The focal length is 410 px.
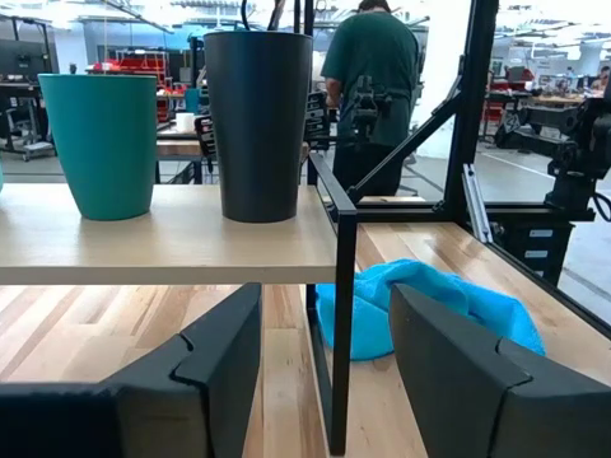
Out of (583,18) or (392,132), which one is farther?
(583,18)

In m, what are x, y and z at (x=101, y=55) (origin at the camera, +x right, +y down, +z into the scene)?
(-2.248, -1.910, 4.457)

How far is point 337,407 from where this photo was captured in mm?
268

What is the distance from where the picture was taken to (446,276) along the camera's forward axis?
42.5 cm

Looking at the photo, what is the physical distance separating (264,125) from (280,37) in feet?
0.180

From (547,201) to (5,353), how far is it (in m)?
0.925

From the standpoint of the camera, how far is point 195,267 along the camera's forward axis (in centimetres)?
23.1

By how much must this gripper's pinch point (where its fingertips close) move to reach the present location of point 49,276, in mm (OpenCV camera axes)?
(-151, 7, 116)

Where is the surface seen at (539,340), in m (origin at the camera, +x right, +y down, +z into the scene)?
(0.203, 0.097, 0.360)

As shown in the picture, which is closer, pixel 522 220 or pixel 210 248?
pixel 210 248

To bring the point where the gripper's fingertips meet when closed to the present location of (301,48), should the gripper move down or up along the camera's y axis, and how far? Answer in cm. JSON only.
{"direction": "up", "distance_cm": 13.6}

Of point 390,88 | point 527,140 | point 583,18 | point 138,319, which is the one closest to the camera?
point 138,319

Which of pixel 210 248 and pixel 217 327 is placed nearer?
pixel 217 327

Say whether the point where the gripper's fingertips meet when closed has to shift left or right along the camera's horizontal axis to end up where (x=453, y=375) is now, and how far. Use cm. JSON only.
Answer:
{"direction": "right", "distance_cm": 1.9}

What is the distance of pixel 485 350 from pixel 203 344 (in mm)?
48

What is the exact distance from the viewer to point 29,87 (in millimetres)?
4887

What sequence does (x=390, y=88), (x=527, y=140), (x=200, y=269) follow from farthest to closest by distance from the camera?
(x=390, y=88)
(x=527, y=140)
(x=200, y=269)

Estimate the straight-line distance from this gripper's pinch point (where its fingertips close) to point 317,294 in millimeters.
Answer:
363

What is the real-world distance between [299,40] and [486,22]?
1.805 ft

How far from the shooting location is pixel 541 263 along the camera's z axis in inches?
32.18

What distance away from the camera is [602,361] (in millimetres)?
395

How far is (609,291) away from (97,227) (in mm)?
2740

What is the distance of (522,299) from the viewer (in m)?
0.510

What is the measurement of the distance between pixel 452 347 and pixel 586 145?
85.8 centimetres

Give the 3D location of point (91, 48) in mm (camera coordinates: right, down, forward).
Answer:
(-2350, -1971, 4432)

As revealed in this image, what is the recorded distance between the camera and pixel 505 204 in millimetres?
840

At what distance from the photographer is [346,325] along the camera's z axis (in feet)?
0.806
